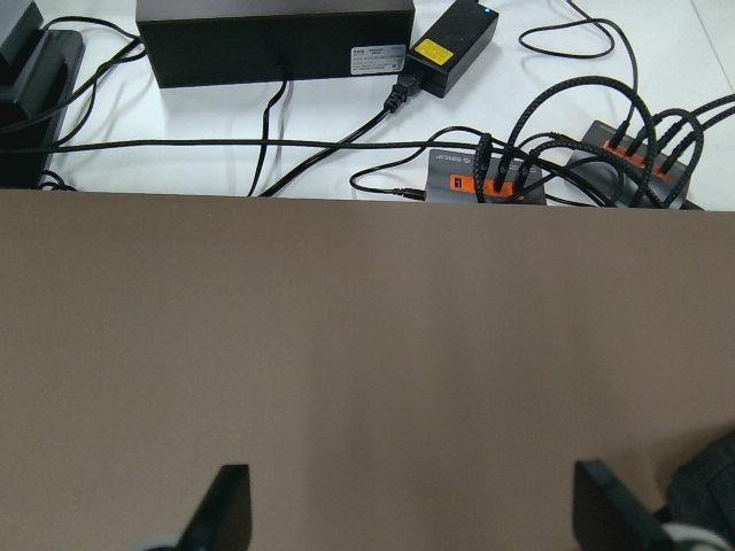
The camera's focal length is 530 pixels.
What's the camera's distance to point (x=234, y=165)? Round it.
Around 0.44 m.
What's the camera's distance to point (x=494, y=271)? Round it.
Around 0.33 m.
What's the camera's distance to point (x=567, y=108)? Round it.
Around 0.49 m.
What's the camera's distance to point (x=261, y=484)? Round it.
Around 0.26 m.
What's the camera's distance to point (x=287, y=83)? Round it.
Around 0.49 m.
